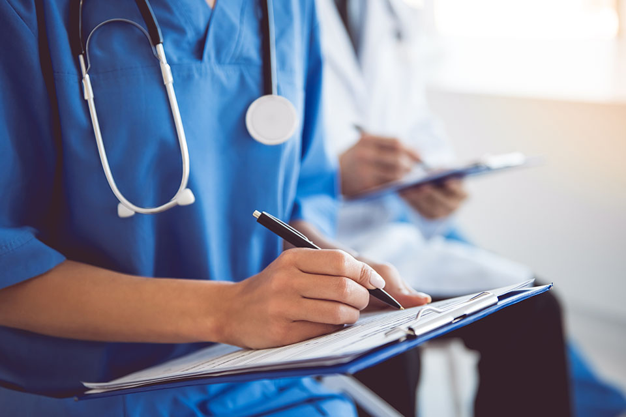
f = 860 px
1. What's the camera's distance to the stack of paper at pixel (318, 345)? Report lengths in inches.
24.4 in.
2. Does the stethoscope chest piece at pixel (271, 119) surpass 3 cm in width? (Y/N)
Y.
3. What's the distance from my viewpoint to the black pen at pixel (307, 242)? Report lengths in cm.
70.8 cm.
